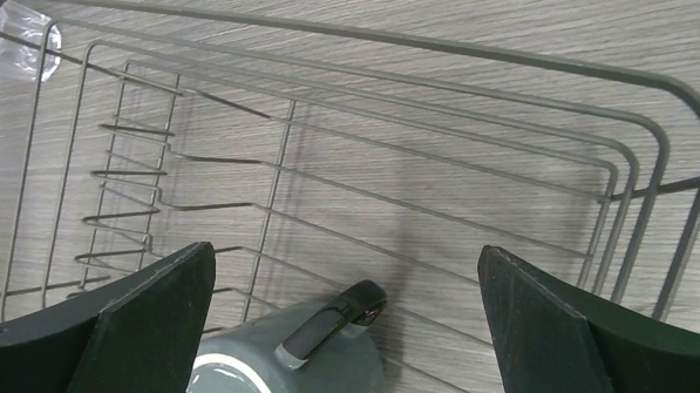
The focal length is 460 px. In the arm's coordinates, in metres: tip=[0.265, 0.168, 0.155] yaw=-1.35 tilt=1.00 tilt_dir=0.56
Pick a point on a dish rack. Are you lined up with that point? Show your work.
Dish rack: pixel (335, 155)
Spot straight below the gripper: (456, 241)
Offset right in the image ≈ -0.080 m
Offset up in the image ≈ 0.055 m
Image right, in the arm's axes = (cos(yaw), sin(yaw)) = (cos(-1.35), sin(-1.35)) = (0.219, -0.976)
Image up, in the arm's axes = (-sin(yaw), cos(yaw)) = (0.976, 0.219)
Move = offset right × image right + offset up × image up = -0.080 × (0.219, -0.976) + 0.055 × (0.976, 0.219) = (0.036, 0.090) m
Goal = tip + move = (0.265, 0.168) + (0.036, 0.090) = (0.301, 0.258) m
Distance to move = √(0.036² + 0.090²) = 0.097 m
Lined up (within 0.02 m)? 0.097 ≥ 0.02, so no
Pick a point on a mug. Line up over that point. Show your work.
Mug: pixel (284, 392)
Spot straight below the gripper: (456, 241)
Offset right in the image ≈ -0.045 m
Offset up in the image ≈ -0.062 m
Image right, in the arm's axes = (cos(yaw), sin(yaw)) = (cos(-1.35), sin(-1.35)) = (0.219, -0.976)
Image up, in the arm's axes = (-sin(yaw), cos(yaw)) = (0.976, 0.219)
Move = offset right × image right + offset up × image up = -0.045 × (0.219, -0.976) + (-0.062) × (0.976, 0.219) = (-0.070, 0.030) m
Goal = tip + move = (0.265, 0.168) + (-0.070, 0.030) = (0.195, 0.198) m
Distance to move = √((-0.070)² + 0.030²) = 0.076 m
Lined up already (within 0.02 m)? 0.076 ≥ 0.02, so no
